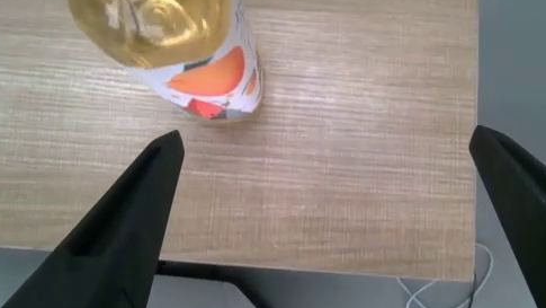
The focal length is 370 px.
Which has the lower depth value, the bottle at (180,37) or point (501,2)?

the bottle at (180,37)

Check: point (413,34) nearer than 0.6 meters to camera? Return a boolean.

true

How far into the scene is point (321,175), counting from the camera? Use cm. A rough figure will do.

about 28 centimeters

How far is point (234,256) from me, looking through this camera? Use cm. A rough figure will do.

about 28 centimeters

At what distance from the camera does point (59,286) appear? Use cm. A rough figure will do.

about 7 centimeters

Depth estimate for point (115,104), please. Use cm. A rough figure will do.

about 30 centimeters

